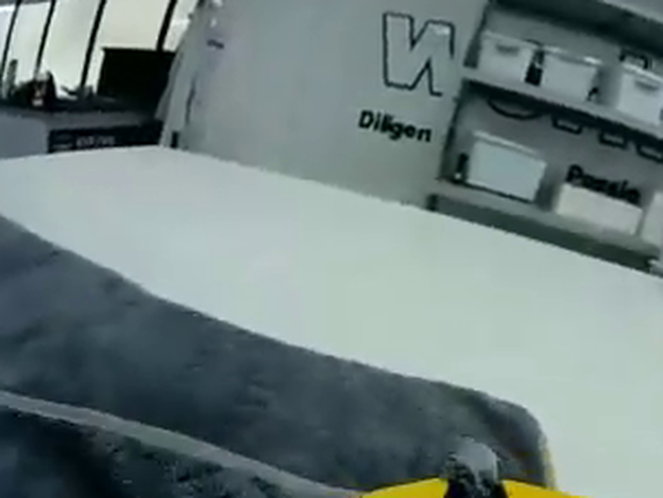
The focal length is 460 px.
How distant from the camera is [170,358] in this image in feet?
0.987

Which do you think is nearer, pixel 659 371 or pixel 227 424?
pixel 227 424

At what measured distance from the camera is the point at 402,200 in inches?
109.80

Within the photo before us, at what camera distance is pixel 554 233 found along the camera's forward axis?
93.86 inches

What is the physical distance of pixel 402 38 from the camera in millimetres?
2582

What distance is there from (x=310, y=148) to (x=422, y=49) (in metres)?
0.908

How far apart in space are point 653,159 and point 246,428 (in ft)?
9.190

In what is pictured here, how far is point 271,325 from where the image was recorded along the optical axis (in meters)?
0.388

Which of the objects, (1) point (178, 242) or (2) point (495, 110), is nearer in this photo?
(1) point (178, 242)

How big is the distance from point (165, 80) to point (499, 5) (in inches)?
103.99

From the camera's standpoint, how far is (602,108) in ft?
5.878

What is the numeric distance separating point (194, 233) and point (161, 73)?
355.4cm

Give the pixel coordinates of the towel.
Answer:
(66,382)

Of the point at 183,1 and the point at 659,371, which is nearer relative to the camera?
the point at 659,371

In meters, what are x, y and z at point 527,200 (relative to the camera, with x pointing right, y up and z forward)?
(0.990, 0.256, 2.209)

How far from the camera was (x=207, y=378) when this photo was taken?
0.288 meters

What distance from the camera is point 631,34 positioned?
6.448 ft

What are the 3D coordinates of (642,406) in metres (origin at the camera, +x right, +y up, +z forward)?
(0.268, -0.143, 0.326)
